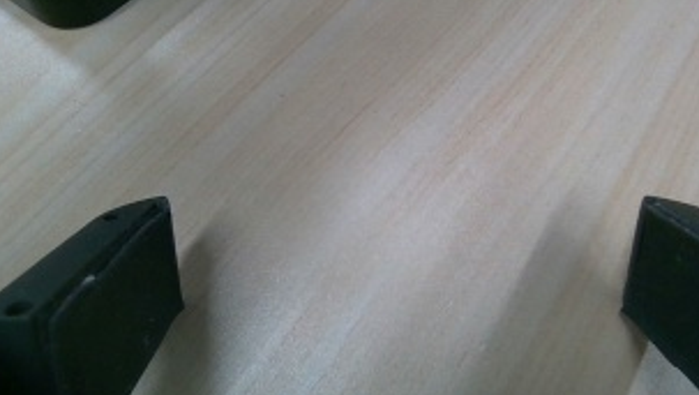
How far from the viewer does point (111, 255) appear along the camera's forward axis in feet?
0.226

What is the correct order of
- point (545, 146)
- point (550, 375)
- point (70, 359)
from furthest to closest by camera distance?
1. point (545, 146)
2. point (550, 375)
3. point (70, 359)

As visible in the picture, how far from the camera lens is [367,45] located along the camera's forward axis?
0.426 ft

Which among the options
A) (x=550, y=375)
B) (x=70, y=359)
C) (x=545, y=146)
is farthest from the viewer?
(x=545, y=146)

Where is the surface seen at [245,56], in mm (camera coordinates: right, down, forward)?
(-27, -36, 128)

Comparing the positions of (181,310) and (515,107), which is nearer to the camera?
(181,310)

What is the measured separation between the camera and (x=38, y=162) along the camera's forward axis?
0.373ft

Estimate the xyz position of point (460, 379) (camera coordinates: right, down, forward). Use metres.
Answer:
(0.021, 0.034, 0.093)

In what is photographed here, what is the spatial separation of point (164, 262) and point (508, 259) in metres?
0.067

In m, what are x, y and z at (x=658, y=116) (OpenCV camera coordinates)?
(0.075, -0.020, 0.120)

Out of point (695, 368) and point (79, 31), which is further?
point (79, 31)

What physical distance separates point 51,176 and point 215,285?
47 millimetres

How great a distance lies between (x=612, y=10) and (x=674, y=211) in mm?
82

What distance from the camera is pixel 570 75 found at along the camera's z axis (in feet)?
0.413

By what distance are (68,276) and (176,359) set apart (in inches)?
1.52

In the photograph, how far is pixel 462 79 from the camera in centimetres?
12.5

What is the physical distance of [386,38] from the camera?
0.131m

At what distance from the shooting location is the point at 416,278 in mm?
102

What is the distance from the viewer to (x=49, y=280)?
0.061 meters

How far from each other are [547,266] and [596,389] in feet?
0.079

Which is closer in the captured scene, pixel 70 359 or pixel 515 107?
pixel 70 359

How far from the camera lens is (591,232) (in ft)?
0.350

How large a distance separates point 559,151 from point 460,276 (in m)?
0.040
